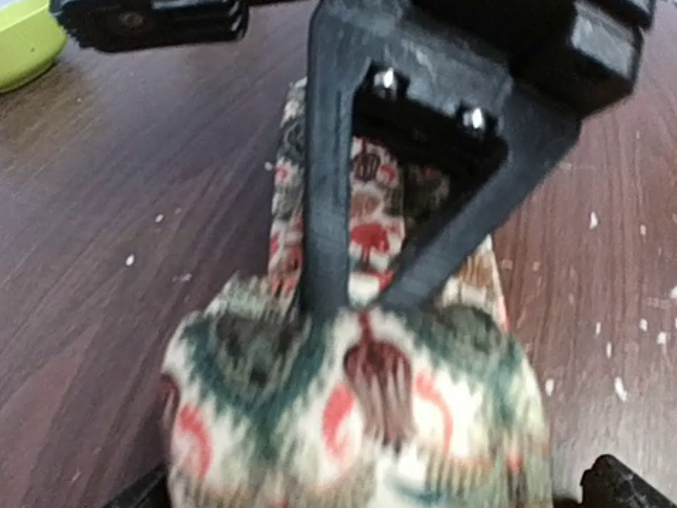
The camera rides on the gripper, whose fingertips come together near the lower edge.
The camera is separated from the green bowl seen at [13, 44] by 0.234 m.
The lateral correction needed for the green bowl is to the left.
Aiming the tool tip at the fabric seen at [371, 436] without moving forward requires 0.003 m to the left and 0.035 m up.
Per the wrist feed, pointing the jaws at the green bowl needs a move up.
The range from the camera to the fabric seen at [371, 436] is 0.064 m.
